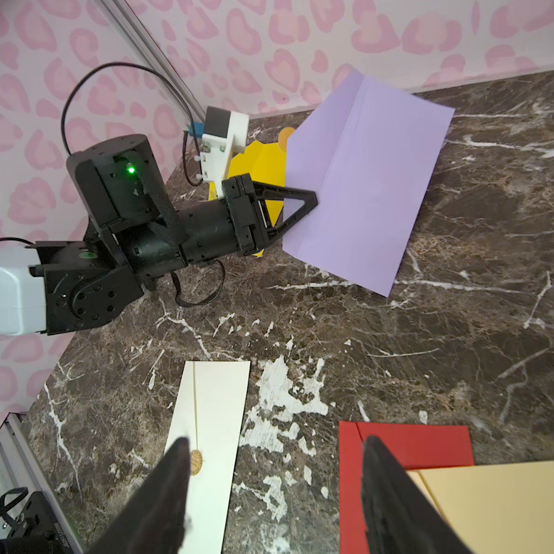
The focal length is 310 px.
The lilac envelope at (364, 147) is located 34cm from the end effector's fingertips.
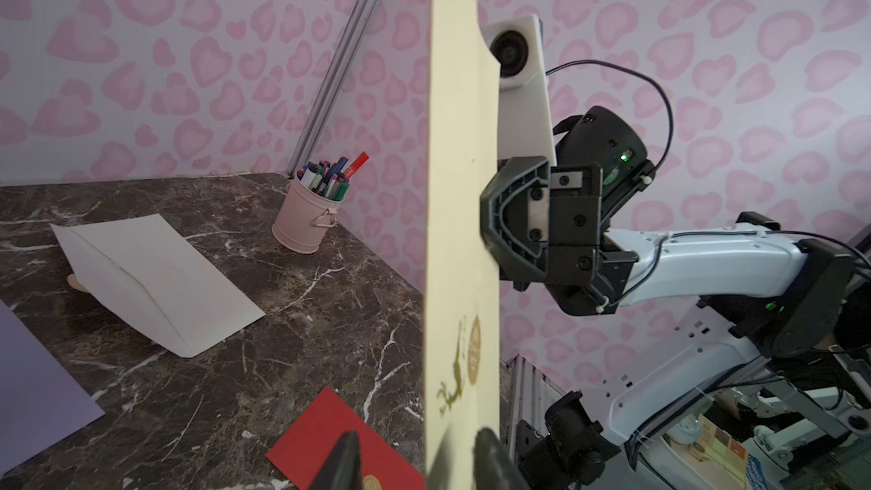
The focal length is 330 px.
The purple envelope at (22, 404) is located 36cm from the end effector's fingertips.
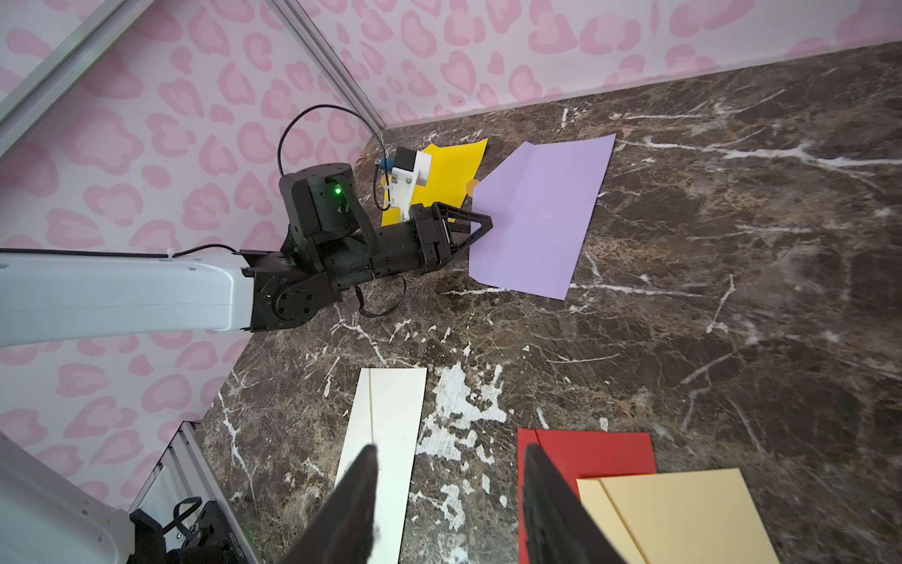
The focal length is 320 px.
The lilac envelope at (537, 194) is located 39cm from the end effector's fingertips.
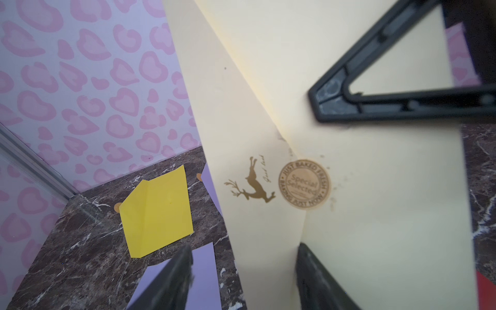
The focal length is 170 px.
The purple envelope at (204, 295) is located 25cm from the end effector's fingertips.
